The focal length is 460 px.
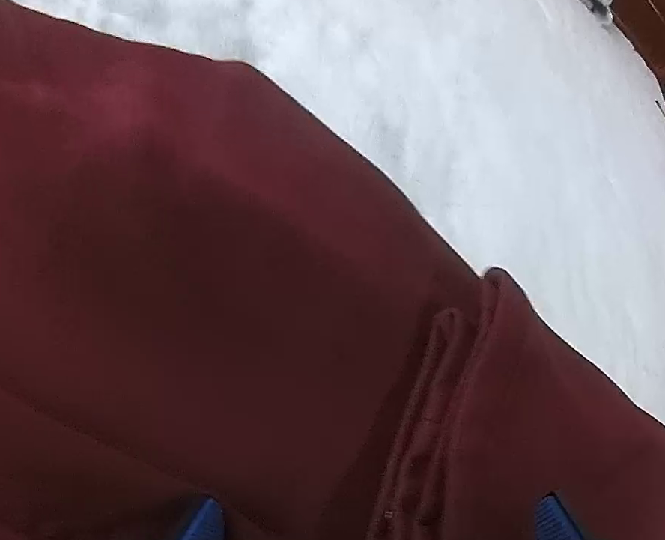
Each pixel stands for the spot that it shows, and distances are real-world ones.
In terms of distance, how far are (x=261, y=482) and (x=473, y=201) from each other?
0.700 ft

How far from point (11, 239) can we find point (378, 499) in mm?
147

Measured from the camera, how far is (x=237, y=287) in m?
0.14

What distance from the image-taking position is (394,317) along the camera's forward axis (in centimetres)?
17.2

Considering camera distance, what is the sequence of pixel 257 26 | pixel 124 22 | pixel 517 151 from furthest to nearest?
pixel 517 151 > pixel 257 26 > pixel 124 22

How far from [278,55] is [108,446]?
0.684 feet

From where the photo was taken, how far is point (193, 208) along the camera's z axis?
0.14m

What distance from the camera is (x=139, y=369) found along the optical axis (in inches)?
4.74

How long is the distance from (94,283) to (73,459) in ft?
0.16

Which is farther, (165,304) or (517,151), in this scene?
(517,151)

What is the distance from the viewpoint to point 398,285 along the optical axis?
17.8cm

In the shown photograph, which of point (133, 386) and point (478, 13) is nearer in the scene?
point (133, 386)

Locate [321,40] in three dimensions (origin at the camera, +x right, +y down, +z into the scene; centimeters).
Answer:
(-0.9, -14.3, 26.1)

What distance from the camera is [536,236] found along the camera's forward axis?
0.31 metres

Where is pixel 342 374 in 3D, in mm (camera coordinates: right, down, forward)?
(3, 35, 155)

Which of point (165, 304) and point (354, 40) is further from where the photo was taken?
point (354, 40)

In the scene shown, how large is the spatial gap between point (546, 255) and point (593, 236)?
11.4 centimetres

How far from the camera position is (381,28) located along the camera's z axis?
0.31 m

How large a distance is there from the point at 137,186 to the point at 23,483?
9.2 centimetres

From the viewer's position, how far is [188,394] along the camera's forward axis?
0.412ft

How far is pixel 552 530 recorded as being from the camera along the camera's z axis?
0.09 metres

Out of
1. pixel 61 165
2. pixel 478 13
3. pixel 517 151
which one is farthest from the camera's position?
pixel 478 13

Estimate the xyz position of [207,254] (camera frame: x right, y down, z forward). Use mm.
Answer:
(-39, -6, 143)
